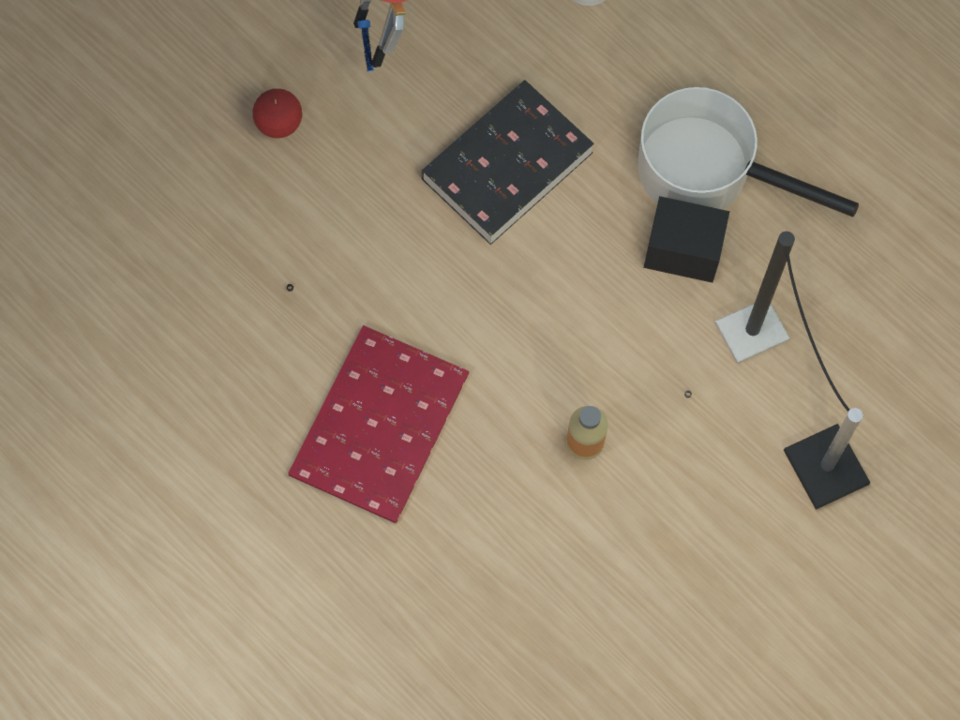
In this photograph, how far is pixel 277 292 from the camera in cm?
329.1

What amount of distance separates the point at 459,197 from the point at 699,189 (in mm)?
362

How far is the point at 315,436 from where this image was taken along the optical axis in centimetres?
320.6

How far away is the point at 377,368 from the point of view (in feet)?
10.637

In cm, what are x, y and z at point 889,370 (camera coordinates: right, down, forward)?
(59.6, 1.6, 326.5)

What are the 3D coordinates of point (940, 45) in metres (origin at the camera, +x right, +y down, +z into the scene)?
(0.708, -0.484, 3.444)

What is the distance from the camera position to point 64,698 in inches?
121.45

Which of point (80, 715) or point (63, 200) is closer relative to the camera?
point (80, 715)

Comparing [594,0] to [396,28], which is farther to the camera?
[594,0]

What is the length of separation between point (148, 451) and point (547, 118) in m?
0.771

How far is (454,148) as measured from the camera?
333.6 centimetres

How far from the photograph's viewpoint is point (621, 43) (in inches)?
135.31

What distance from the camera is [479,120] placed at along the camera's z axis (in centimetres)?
335.2

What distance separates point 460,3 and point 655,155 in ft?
1.281

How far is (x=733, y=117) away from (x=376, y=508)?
79.4 centimetres

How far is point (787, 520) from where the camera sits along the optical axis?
10.454 feet
